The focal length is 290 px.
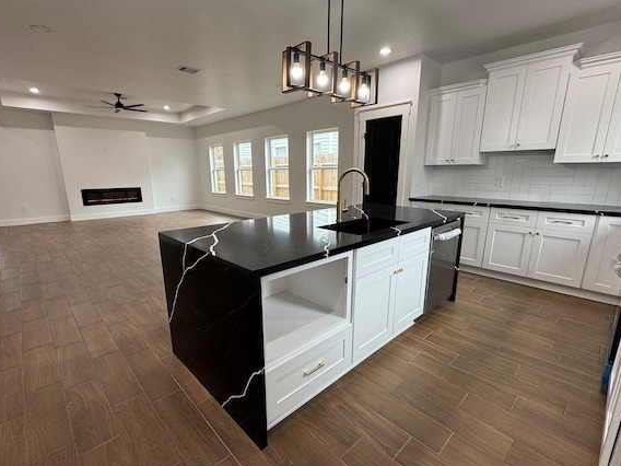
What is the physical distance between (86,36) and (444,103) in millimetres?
4071

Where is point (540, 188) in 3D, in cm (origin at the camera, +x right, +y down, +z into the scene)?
(264, -50, 346)

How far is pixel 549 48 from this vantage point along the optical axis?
3301mm

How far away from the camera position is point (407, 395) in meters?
1.66

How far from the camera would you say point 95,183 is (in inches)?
290

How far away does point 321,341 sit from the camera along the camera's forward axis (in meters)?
1.50

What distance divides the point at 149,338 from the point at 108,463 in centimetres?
104

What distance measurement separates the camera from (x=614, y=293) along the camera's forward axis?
8.94 ft

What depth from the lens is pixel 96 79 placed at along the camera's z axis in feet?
14.1

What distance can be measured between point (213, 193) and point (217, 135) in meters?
1.69

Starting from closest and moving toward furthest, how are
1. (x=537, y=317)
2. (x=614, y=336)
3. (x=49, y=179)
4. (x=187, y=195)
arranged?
(x=614, y=336), (x=537, y=317), (x=49, y=179), (x=187, y=195)

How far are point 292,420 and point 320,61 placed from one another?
2.12 m

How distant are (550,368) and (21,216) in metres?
9.78

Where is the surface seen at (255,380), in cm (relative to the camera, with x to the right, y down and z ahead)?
(-24, 65, 125)

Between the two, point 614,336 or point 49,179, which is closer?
point 614,336

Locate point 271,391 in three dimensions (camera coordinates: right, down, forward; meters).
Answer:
(-0.18, 0.73, 1.31)

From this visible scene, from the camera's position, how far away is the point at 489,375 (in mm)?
1829

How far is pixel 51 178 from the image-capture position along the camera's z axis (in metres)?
7.00

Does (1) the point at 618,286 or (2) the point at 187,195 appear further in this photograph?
(2) the point at 187,195

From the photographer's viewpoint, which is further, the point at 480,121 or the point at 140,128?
the point at 140,128

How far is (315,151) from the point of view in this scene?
5815 millimetres

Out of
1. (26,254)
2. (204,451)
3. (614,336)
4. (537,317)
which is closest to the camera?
(204,451)

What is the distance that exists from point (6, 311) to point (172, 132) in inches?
286
